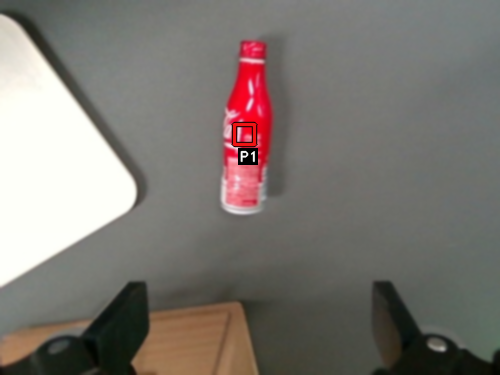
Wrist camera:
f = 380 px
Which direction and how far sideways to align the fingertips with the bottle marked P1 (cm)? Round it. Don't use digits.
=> left: three centimetres
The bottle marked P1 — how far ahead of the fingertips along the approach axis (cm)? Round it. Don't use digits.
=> twenty-five centimetres
